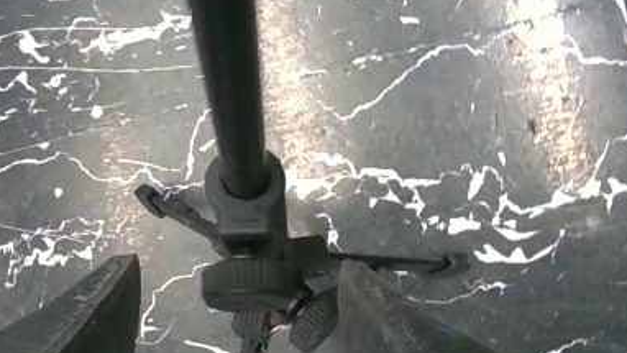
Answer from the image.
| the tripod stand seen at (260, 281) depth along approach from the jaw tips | 10 mm |
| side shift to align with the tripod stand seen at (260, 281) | right by 6 mm |
